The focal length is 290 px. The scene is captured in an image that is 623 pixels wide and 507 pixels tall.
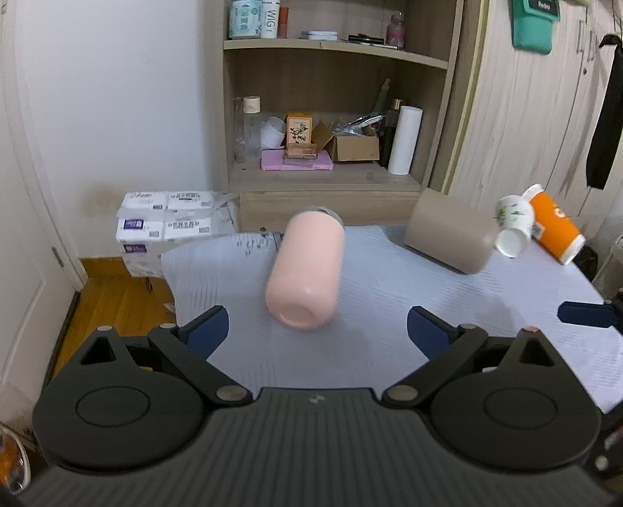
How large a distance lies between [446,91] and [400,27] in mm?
287

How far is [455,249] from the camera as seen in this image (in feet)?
1.00

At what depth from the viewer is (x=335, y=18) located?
630 mm

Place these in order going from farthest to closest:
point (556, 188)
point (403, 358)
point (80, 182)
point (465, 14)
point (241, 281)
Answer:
1. point (80, 182)
2. point (556, 188)
3. point (465, 14)
4. point (241, 281)
5. point (403, 358)

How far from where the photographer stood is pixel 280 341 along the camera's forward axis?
9.50 inches

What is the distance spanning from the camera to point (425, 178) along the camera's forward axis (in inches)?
27.04

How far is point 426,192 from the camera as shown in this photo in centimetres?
32.2

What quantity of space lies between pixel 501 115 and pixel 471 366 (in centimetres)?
66.1

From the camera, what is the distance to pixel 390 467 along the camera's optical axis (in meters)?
0.04

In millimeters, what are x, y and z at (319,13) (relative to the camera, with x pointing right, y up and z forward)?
(12, 621, 615)

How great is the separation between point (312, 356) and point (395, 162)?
1.984 feet

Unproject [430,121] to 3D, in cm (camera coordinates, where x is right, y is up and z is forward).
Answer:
(27.6, 28.4, 61.2)

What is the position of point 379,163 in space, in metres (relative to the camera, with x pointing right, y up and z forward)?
(0.178, 0.213, 0.764)

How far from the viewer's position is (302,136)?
750 millimetres

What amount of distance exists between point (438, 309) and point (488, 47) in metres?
0.53

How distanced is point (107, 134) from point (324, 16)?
804mm

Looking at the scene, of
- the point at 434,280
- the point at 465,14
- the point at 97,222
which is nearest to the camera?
the point at 434,280

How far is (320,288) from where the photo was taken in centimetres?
23.1

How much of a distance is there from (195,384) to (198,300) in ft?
0.74

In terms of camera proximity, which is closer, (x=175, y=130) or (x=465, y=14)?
(x=465, y=14)

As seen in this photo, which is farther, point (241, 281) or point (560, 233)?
point (560, 233)

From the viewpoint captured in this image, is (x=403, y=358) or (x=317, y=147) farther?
(x=317, y=147)

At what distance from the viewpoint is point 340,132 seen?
74.9 cm
